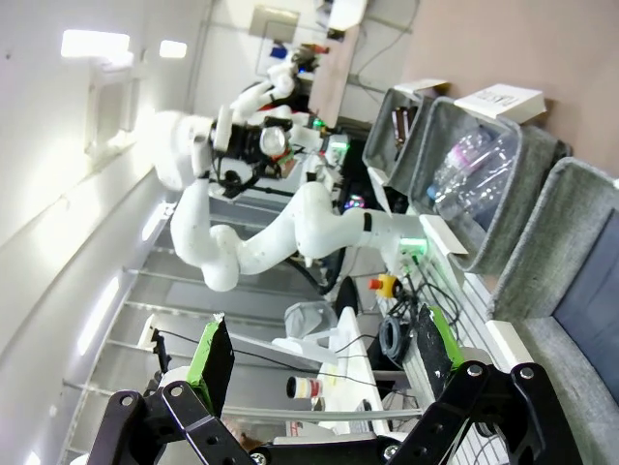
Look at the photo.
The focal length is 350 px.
camera distance: the spot at column 130, row 217 less than the spot at column 578, row 79?
No
Kindly provide the distance between the grey basket wall at column 570, row 242 and the spot at column 130, row 217.
Approximately 406.1 centimeters
How far is the grey basket wall at column 570, row 242 from me, looking through this camera?
Approximately 34.7 centimeters
The spot at column 528, row 294 vs the spot at column 406, row 108, which is nearer the lens?
The spot at column 528, row 294
